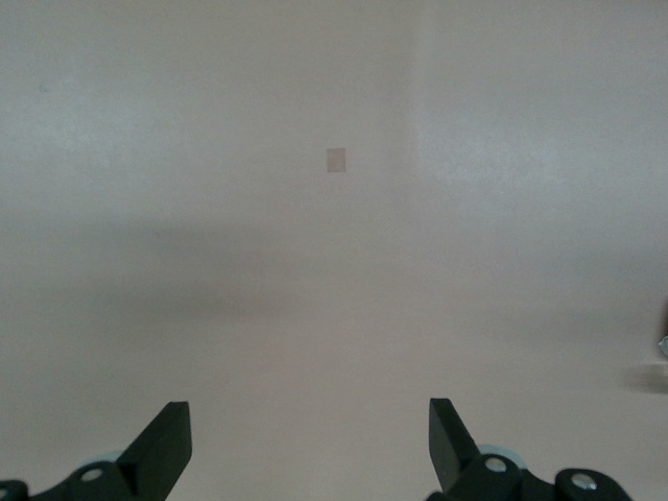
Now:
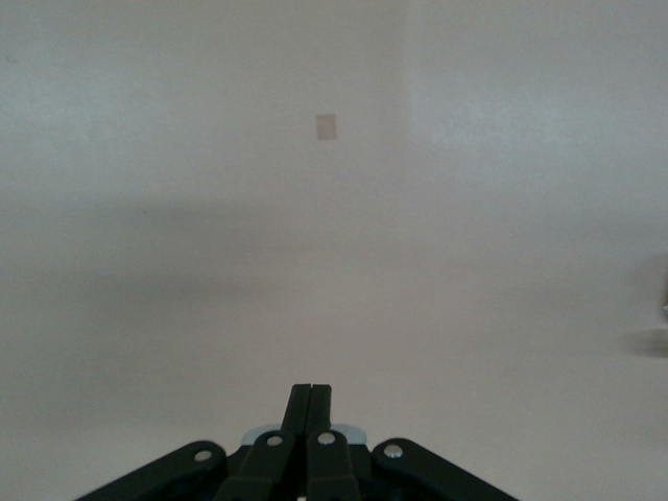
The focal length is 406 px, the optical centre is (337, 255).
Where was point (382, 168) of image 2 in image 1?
[388, 201]
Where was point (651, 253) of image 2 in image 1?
[645, 290]
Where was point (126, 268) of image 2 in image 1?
[137, 288]
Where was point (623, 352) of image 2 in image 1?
[619, 386]
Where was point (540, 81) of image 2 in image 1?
[538, 125]
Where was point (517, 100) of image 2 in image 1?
[517, 141]
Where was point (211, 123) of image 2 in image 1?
[227, 153]
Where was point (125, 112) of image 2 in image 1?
[146, 139]
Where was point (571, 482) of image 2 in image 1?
out of view
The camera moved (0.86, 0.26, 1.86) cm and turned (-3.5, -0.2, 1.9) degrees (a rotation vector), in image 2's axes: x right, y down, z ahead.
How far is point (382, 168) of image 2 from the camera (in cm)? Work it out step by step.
In image 1: (388, 201)
Lens distortion: small
With the camera's turn undone = (388, 201) rotated by (3.5, 0.2, -1.9) degrees = (388, 174)
Parallax in x = 388 - 382 = 6 px, too small to triangulate
Depth: about 50.1 cm
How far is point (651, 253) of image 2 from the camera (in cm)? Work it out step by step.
In image 1: (645, 290)
Lens distortion: small
With the camera's turn undone = (645, 290) rotated by (3.5, 0.2, -1.9) degrees = (647, 255)
Parallax in x = 647 - 651 = -4 px, too small to triangulate
Depth: about 52.8 cm
